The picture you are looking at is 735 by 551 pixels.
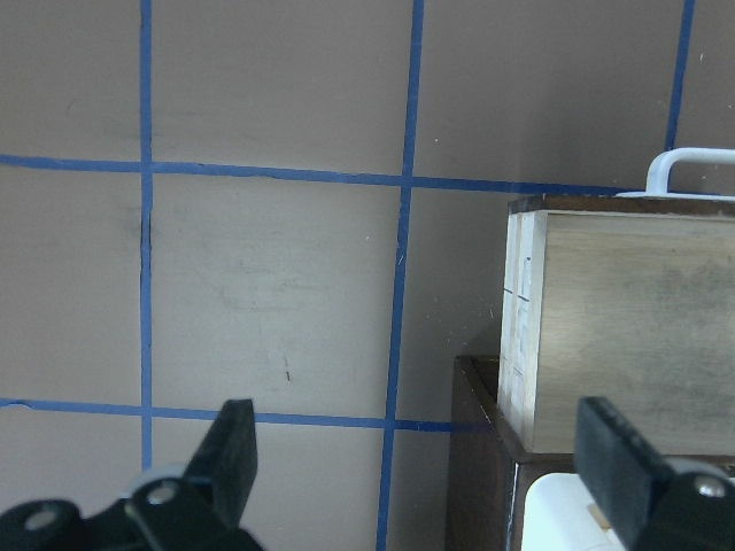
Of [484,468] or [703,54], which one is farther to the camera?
[703,54]

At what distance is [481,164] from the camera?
497 millimetres

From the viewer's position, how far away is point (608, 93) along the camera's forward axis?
0.489 metres

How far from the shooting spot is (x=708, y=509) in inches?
3.53

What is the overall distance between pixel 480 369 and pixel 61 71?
463 mm

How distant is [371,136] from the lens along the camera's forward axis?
0.492m

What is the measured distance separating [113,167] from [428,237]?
0.299 m

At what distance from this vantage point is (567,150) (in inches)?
19.51

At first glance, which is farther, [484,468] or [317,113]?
[317,113]

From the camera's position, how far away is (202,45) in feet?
1.572

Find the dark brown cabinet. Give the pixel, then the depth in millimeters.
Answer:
(476,459), 413 millimeters

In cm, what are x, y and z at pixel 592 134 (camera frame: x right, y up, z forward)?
(19.8, 12.8, 49.4)

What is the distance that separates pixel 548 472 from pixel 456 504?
20.0 cm

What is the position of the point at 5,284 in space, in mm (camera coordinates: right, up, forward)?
(-353, -9, 508)

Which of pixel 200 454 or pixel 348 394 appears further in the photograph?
pixel 348 394

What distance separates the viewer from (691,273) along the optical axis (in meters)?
0.387

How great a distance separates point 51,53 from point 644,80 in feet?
1.760

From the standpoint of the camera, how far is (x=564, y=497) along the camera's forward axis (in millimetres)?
290
